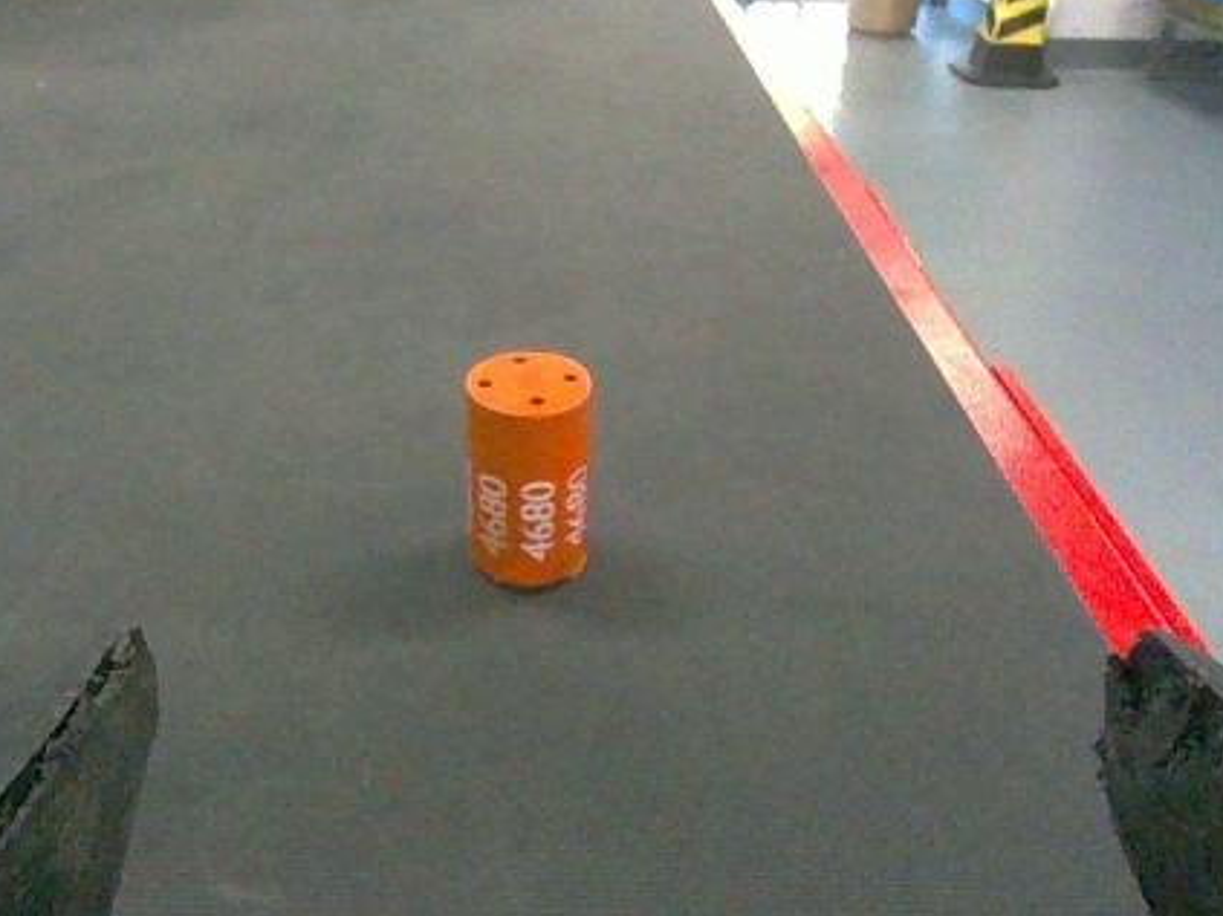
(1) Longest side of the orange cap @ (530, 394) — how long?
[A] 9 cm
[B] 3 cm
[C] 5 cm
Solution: A
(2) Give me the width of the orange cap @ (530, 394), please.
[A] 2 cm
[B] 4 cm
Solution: B
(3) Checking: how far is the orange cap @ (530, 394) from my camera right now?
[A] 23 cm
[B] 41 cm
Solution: B
